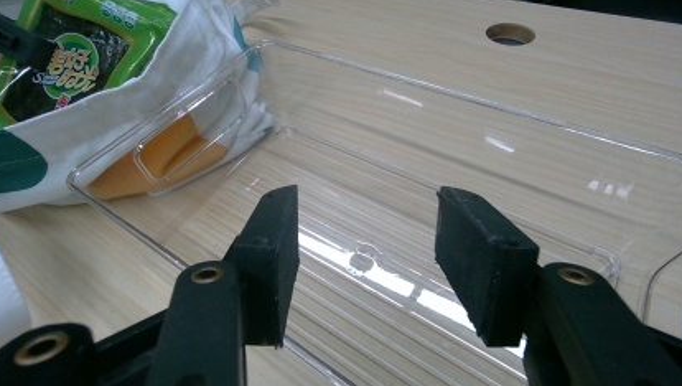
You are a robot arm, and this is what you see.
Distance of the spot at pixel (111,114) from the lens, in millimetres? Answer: ~196 millimetres
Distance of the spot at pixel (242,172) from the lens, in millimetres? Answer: ~278 millimetres
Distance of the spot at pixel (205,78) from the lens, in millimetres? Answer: ~229 millimetres
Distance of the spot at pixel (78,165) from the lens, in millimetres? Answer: ~213 millimetres
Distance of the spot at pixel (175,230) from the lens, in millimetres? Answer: ~247 millimetres
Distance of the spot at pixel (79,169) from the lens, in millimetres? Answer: ~213 millimetres
